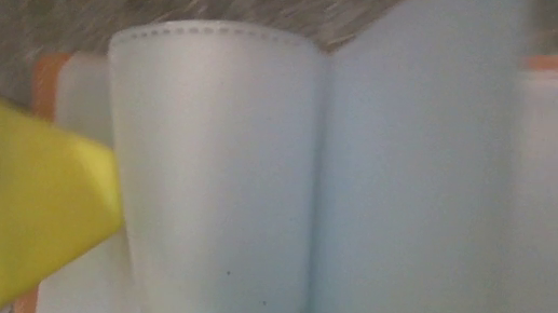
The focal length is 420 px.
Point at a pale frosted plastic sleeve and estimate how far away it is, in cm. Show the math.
Pixel: (407, 291)
Opposite edges: (318, 202), (506, 218)
Size in the image = √((506 − 318)² + (218 − 202)²) = 189 px
Real size ≈ 3.6 cm
Distance = focal length × real size / size in the image = 420 × 3.6 / 189 = 8.0 cm
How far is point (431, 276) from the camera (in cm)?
8.4
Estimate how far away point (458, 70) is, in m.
0.08
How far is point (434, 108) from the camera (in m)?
0.09
